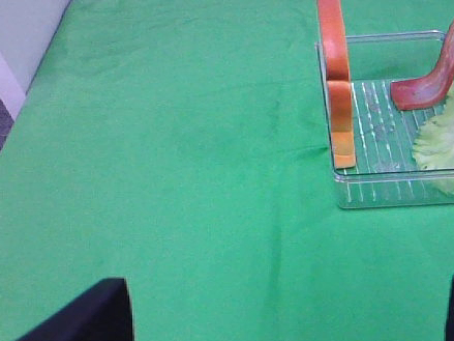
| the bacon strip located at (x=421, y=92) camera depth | 20.9 inches. |
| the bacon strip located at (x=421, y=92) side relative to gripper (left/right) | Right. |
